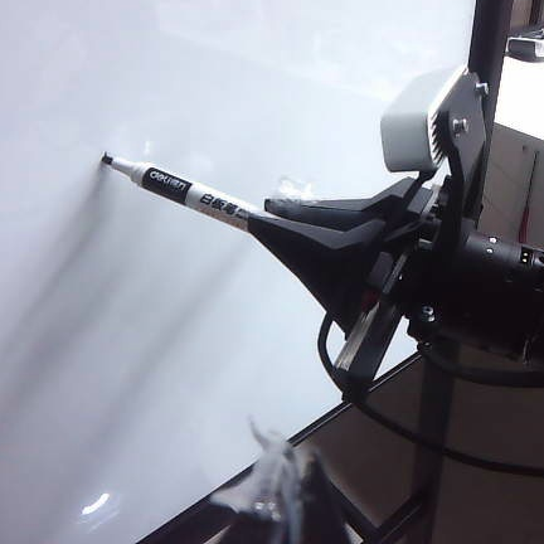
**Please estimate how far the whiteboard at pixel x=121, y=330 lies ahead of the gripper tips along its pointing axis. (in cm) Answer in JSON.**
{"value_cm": 25.1}

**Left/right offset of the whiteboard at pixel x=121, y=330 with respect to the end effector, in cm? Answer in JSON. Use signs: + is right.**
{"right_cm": -15.2}

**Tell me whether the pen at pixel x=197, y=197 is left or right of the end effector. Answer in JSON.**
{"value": "left"}

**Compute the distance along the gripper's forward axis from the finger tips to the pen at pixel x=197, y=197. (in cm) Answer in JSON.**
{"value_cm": 21.7}

